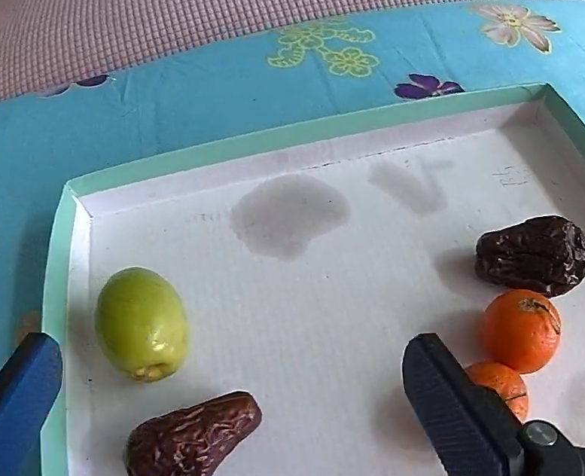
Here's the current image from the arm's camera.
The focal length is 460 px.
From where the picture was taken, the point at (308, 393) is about 18.6 centimetres away.
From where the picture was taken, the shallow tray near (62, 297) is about 19.5 centimetres away.
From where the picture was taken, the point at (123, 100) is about 29.5 centimetres away.
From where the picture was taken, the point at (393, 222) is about 22.9 centimetres away.
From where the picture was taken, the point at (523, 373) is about 16.7 centimetres away.
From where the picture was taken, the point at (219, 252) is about 22.5 centimetres away.
